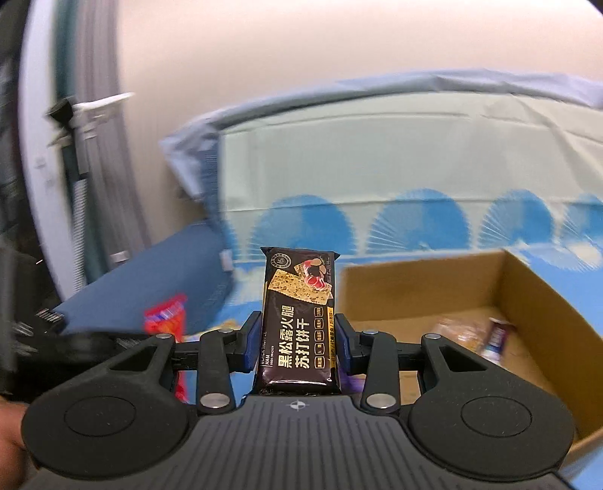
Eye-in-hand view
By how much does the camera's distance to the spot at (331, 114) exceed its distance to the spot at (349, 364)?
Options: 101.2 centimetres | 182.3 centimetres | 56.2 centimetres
56.2 centimetres
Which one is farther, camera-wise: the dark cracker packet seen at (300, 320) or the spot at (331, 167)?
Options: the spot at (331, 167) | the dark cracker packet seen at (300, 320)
the spot at (331, 167)
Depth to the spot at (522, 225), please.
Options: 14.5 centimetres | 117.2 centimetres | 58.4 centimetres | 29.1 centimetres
58.4 centimetres
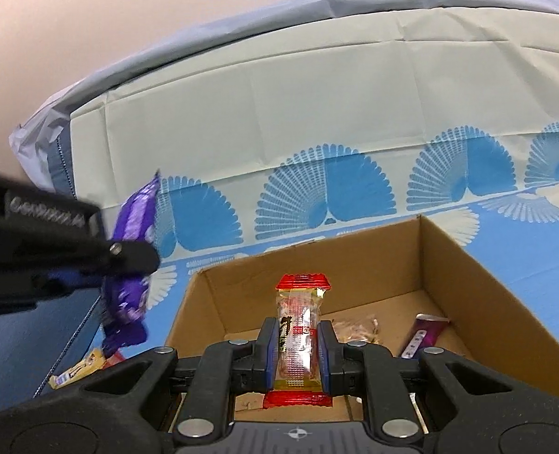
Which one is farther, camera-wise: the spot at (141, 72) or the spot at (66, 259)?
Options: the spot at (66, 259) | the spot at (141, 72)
the spot at (141, 72)
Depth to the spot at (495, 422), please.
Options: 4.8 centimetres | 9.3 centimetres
4.8 centimetres
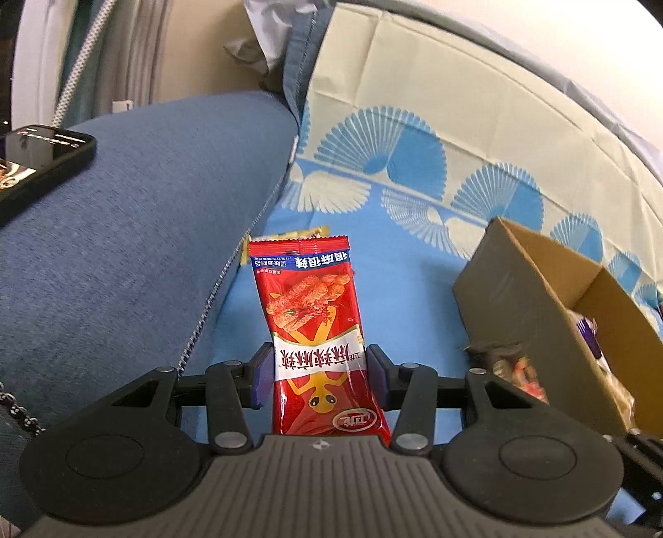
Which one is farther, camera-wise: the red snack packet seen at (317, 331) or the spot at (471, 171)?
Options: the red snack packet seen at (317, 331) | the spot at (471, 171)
the spot at (471, 171)
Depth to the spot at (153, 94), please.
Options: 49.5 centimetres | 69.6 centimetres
69.6 centimetres
